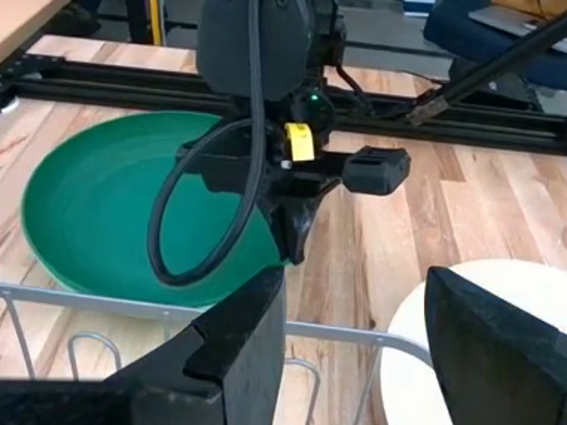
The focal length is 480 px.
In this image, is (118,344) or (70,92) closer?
(118,344)

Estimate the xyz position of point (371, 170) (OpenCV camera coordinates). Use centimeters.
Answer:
(5.8, -2.8, 31.4)

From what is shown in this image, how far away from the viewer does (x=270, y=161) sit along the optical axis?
0.997 feet

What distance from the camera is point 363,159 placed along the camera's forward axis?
1.061ft

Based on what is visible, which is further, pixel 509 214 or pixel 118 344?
pixel 509 214

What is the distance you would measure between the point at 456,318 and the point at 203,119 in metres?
0.468

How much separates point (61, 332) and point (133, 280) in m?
0.067

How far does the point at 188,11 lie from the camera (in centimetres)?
229.7

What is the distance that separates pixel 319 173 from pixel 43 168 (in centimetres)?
27.5

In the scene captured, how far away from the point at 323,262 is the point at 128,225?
18.9 cm

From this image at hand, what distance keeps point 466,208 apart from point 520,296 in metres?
0.147

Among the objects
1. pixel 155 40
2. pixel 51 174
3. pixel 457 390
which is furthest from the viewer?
pixel 155 40

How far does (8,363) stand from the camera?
14.12 inches

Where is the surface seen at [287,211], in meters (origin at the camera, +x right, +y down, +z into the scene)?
(0.004, -0.001, 0.368)

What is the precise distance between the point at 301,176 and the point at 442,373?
0.851ft

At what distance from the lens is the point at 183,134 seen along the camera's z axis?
1.726 ft

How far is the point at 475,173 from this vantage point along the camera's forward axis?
1.873 feet

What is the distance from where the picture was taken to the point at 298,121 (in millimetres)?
314

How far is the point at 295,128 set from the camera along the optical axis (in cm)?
31.1

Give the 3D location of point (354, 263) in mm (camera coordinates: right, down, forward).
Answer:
(68, 49, 456)

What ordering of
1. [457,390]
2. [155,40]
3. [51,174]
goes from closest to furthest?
[457,390]
[51,174]
[155,40]

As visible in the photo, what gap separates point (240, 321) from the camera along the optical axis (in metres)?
0.077

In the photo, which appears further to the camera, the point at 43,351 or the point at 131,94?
the point at 131,94
